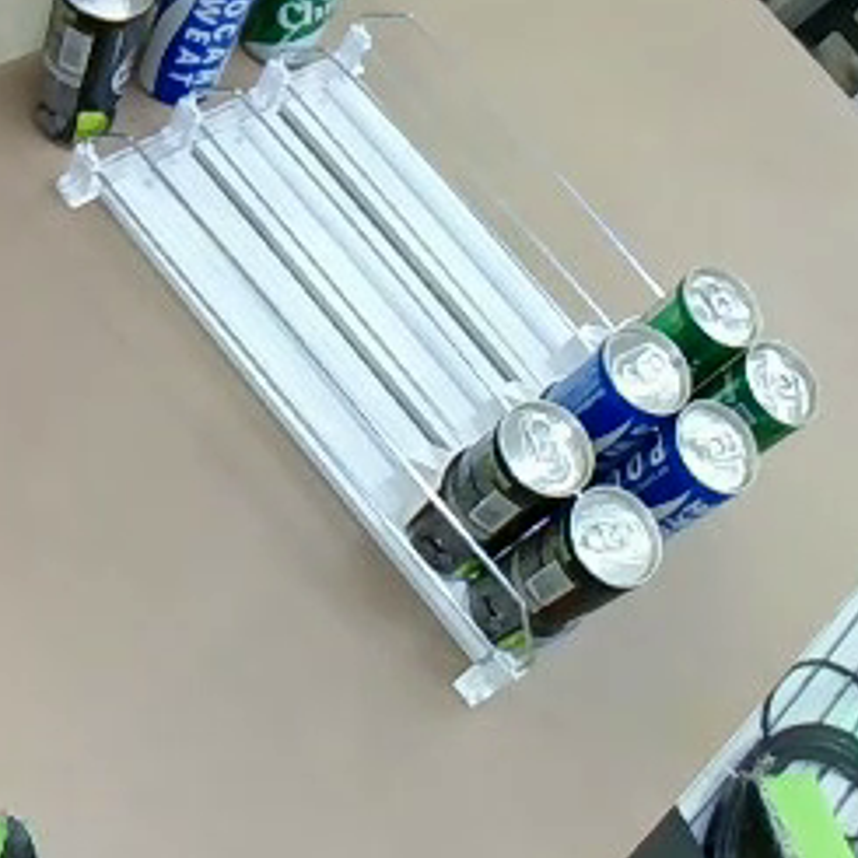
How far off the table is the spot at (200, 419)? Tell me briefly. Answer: The spot at (200, 419) is 0.0 cm above the table.
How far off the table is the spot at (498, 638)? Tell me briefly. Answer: Relative to the table, the height of the spot at (498, 638) is 2.2 cm.
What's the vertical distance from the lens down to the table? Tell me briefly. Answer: The lens's height over the table is 59.4 cm.
